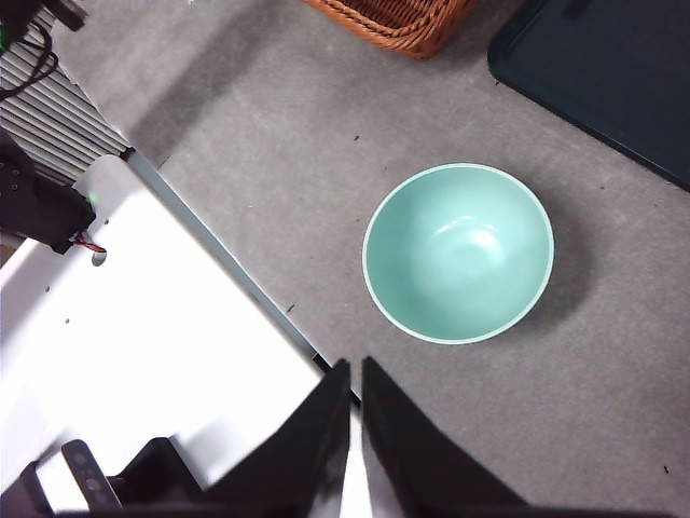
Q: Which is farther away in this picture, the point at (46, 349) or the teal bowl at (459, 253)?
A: The point at (46, 349).
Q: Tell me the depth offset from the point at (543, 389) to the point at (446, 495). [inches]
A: About -9.8in.
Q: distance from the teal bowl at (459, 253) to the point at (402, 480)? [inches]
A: About 11.8in.
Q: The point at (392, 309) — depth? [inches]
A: About 12.9in.
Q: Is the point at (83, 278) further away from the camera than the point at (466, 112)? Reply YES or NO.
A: YES.
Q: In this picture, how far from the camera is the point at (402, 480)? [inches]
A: About 2.8in.
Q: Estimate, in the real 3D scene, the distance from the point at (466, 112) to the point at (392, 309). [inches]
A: About 7.0in.
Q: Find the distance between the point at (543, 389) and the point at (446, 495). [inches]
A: About 10.9in.
